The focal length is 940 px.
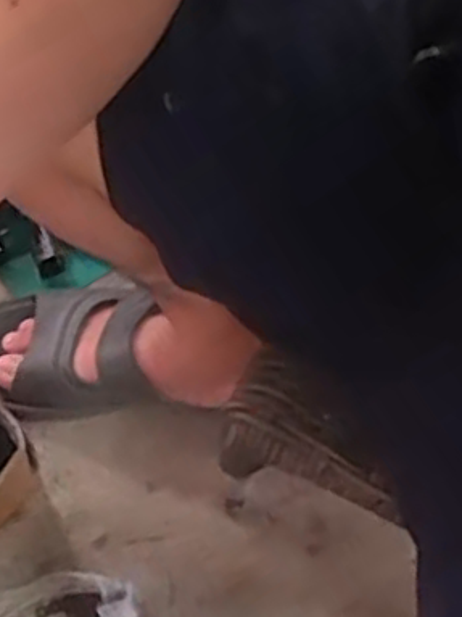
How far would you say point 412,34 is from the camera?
1.590ft

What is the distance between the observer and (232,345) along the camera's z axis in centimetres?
65.7

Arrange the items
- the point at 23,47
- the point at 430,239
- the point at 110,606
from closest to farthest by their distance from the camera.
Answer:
the point at 23,47, the point at 430,239, the point at 110,606

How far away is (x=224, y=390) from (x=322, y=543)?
0.150 meters

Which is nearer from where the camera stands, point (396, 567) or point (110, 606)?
point (110, 606)

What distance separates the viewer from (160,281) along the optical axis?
0.604 meters

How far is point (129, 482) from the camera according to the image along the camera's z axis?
746 millimetres

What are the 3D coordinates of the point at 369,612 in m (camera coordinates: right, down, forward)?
(0.103, 0.228, 0.725)

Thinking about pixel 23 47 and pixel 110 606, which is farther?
pixel 110 606

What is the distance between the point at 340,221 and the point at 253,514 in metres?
0.342

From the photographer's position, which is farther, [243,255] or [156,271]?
[156,271]

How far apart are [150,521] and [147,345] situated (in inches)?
5.47

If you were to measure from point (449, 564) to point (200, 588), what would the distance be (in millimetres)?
273

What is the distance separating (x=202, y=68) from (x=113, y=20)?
0.104 m

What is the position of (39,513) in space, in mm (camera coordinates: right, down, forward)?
(-150, 160, 726)

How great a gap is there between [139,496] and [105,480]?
0.030 metres

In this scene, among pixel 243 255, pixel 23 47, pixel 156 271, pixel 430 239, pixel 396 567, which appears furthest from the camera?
pixel 396 567

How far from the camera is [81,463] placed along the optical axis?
0.746 metres

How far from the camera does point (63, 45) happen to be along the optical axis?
13.90 inches

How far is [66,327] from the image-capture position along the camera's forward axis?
0.749 metres

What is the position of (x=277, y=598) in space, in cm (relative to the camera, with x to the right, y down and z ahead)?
(3.4, 21.9, 72.3)

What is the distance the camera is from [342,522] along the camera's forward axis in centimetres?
75.3

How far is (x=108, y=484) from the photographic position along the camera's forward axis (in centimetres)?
74.3
